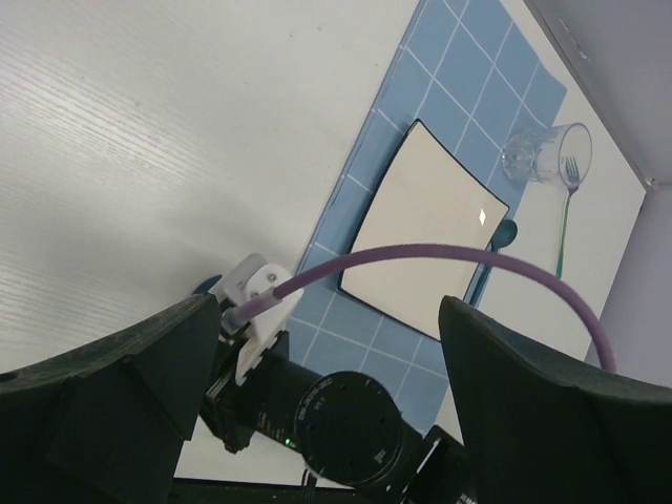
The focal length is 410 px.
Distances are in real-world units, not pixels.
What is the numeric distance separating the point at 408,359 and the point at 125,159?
0.406 m

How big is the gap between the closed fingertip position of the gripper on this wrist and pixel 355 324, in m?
0.345

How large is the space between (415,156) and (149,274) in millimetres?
308

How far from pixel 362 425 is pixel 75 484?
0.160 meters

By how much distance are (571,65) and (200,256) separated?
2.121 feet

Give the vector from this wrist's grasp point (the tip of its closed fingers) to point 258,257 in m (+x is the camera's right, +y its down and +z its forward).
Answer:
(-0.050, -0.015, 0.124)

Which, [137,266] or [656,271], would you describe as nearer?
[137,266]

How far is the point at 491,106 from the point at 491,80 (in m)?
0.034

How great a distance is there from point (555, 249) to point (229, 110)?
59.8 centimetres

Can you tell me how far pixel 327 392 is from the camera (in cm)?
22.4

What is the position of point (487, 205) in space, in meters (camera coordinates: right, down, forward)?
(0.200, -0.069, 0.557)

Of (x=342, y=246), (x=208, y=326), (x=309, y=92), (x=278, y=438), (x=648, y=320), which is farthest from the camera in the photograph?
(x=648, y=320)

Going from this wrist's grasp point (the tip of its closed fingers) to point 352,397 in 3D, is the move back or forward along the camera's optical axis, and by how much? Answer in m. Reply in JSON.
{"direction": "forward", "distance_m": 0.072}

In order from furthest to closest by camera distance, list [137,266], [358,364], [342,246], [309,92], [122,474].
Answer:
[358,364], [342,246], [309,92], [137,266], [122,474]

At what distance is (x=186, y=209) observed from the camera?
0.360m

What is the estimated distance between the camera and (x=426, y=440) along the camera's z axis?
26.7 cm

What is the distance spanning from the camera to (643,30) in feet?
1.934

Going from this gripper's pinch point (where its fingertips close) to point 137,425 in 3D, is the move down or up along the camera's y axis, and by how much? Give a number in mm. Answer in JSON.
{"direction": "down", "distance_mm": 21}

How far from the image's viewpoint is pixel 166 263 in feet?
1.173

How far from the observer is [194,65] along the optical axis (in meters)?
0.344

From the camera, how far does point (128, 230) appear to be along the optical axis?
1.105ft

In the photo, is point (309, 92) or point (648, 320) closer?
point (309, 92)

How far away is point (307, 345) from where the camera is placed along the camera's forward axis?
1.487 feet

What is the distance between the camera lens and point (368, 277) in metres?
0.468

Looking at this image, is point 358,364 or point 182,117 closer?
point 182,117

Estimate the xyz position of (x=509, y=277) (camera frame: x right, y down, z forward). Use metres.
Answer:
(0.268, 0.034, 0.648)

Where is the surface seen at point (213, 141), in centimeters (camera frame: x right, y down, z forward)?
(-11.2, -10.2, 36.3)
